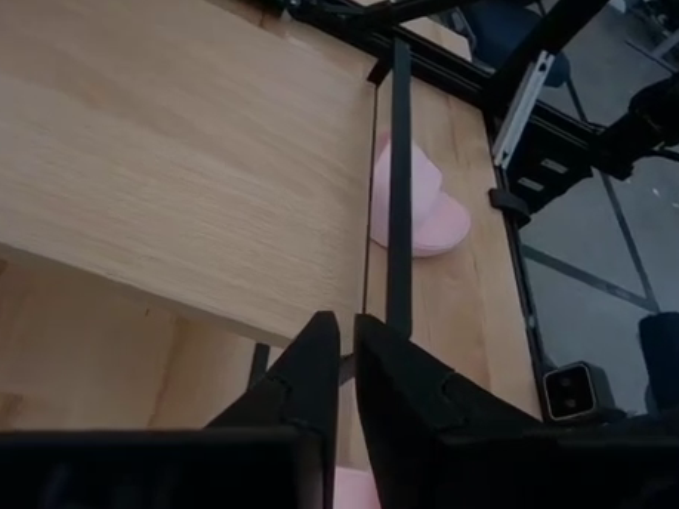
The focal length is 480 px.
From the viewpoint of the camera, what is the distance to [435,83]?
0.681 m

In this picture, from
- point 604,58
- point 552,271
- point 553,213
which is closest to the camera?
point 552,271

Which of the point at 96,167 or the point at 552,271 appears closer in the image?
the point at 96,167

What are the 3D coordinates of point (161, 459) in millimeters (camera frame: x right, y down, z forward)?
(-13, 15, 34)

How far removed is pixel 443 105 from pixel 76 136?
56.4 centimetres

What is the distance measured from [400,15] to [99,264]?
0.552 metres

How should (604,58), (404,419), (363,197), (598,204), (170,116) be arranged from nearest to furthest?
(404,419) → (170,116) → (363,197) → (598,204) → (604,58)

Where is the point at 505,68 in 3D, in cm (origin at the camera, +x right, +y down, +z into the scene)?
(22.4, -25.3, 67.1)

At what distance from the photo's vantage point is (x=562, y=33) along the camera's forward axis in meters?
0.613

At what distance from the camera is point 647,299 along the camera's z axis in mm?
2405

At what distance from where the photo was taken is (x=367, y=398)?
0.092m

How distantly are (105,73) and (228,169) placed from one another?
7.0cm

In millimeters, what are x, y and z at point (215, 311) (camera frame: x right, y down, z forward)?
(-48, 22, 180)

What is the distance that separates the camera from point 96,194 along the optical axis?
0.179 metres

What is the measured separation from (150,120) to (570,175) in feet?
2.454

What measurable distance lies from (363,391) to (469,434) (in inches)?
1.47

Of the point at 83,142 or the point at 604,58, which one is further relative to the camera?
the point at 604,58

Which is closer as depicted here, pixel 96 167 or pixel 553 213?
pixel 96 167

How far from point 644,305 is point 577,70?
6.101 feet

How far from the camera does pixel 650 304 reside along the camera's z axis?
239.1 centimetres

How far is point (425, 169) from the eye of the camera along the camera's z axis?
470 millimetres

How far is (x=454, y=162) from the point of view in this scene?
0.604 metres

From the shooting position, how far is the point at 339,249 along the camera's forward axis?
9.04 inches
